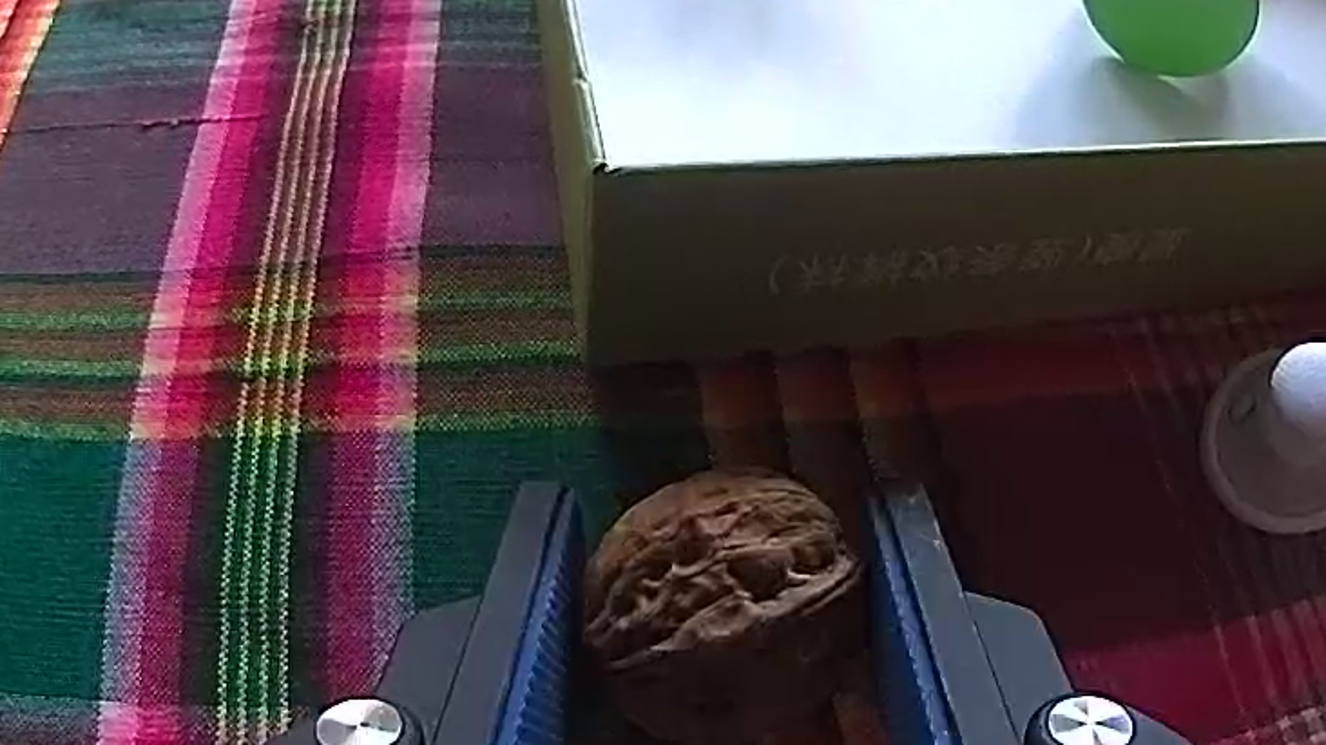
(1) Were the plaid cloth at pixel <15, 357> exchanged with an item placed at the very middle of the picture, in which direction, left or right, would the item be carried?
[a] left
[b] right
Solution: a
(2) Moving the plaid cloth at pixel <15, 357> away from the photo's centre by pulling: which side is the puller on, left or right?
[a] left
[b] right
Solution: a
